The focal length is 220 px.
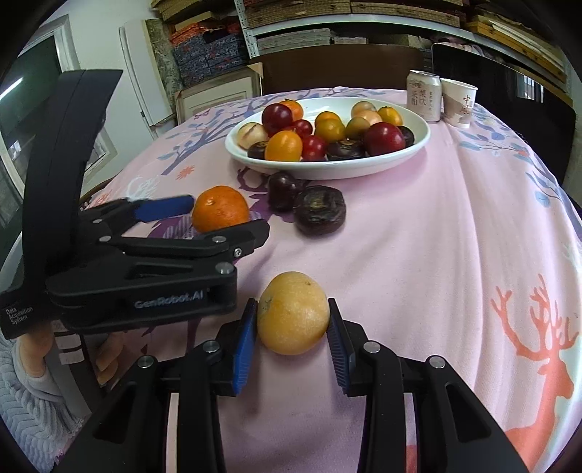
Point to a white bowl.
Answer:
(418,140)

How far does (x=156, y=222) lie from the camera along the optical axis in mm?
229

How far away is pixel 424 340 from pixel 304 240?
10.9 centimetres

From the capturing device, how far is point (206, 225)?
162 mm

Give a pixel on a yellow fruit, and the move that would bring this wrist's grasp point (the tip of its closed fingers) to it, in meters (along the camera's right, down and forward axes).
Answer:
(293, 313), offset (-0.001, -0.006, -0.029)

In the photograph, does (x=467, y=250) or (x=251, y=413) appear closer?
(x=251, y=413)

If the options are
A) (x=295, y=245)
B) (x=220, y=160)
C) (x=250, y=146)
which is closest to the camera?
(x=295, y=245)

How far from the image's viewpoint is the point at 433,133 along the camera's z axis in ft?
0.854

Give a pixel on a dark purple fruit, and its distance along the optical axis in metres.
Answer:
[320,209], 0.158 metres

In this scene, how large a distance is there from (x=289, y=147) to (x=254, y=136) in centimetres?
8.6

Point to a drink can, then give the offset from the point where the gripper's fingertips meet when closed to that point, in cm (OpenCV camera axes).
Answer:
(424, 95), offset (21.6, -28.8, 12.6)

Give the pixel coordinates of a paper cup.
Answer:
(459, 102)

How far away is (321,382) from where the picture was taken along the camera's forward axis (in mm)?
103

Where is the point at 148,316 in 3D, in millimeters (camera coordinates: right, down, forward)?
(-61, 29, 78)

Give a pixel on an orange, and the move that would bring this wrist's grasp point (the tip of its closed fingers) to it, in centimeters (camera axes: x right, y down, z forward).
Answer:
(220,208), offset (-5.4, -6.6, 3.0)

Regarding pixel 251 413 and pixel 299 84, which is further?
pixel 299 84

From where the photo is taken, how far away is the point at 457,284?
0.384 ft

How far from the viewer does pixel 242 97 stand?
1.016m

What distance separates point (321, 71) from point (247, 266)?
1.139 m

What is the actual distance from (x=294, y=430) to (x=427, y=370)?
0.074 meters

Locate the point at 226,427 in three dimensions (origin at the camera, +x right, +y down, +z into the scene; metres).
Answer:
(-0.037, 0.100, 0.091)

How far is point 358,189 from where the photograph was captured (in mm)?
197

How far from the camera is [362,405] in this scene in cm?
9.0
